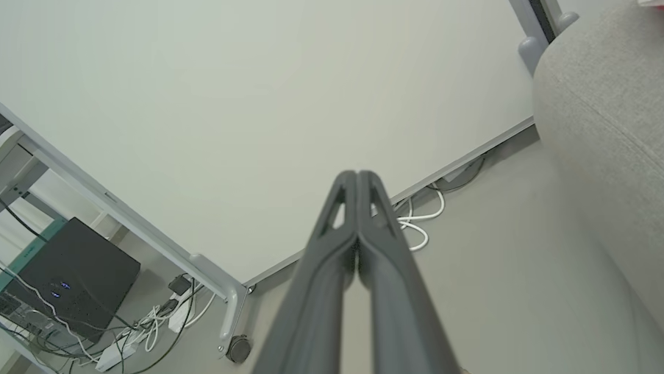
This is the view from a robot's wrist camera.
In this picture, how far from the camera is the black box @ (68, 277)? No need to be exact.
Looks like 184 cm.
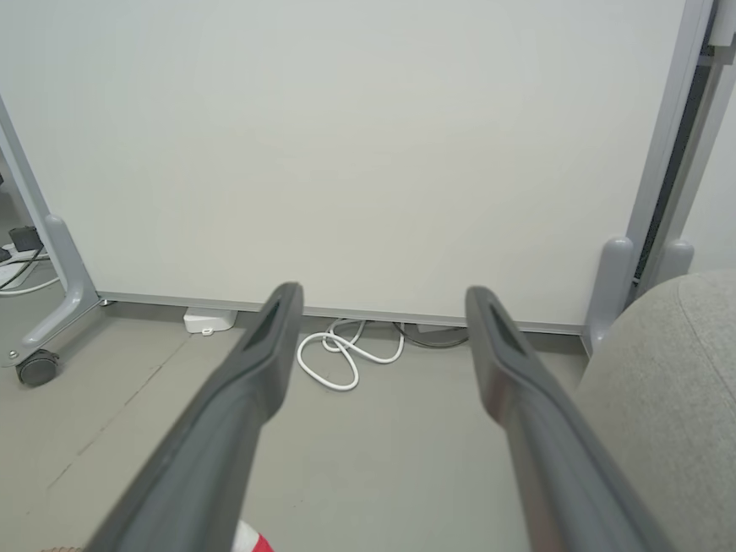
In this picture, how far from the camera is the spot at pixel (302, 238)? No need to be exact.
Looks like 69 cm.
